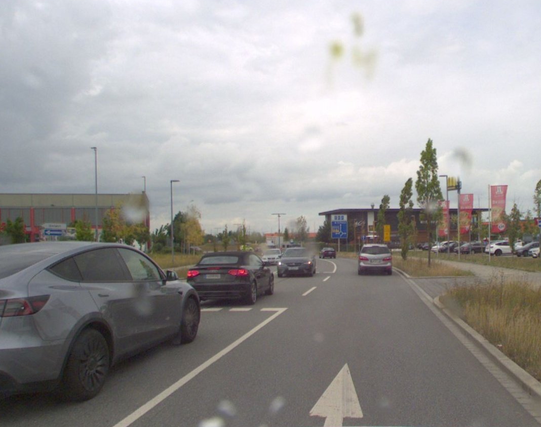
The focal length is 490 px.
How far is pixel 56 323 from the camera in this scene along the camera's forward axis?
4774 millimetres

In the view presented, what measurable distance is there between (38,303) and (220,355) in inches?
113

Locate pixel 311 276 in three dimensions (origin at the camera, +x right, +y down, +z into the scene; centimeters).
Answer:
(211, 309, 2403)

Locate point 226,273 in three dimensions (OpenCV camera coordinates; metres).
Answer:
(-1.03, 1.52, 12.62)

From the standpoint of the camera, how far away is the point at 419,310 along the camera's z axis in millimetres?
10809

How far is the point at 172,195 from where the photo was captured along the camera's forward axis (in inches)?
1675

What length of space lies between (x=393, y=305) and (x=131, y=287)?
7.45 metres

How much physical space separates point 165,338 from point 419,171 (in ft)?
70.8

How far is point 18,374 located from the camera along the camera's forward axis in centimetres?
455

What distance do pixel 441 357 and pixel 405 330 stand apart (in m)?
2.18

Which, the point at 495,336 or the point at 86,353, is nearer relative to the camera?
the point at 86,353

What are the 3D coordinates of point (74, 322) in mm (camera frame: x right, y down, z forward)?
(-1834, 1048, 5022)

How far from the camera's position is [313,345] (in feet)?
24.1

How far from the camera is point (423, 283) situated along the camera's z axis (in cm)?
1855

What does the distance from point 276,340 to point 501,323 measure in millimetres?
3633

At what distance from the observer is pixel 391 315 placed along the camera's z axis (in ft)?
33.6

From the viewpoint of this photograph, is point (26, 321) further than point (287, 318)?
No

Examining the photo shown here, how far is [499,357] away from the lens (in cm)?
572

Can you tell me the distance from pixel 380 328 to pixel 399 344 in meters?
1.40

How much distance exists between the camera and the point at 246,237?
67.2m

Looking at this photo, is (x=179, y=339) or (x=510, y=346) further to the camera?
(x=179, y=339)

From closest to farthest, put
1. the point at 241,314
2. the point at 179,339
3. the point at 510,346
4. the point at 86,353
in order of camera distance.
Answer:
the point at 86,353
the point at 510,346
the point at 179,339
the point at 241,314

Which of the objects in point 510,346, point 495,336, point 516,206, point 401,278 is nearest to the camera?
point 510,346
